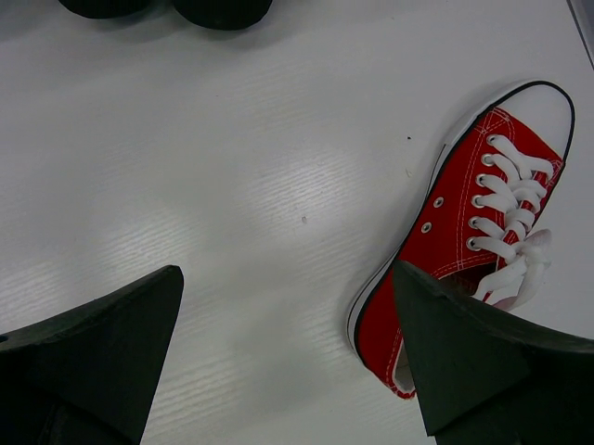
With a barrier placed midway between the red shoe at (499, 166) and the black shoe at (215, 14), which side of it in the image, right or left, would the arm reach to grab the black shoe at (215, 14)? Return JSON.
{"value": "left"}
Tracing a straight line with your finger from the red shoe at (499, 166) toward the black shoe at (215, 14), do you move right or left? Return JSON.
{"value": "left"}
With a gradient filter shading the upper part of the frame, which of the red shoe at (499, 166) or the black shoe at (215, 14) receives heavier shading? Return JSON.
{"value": "the black shoe"}
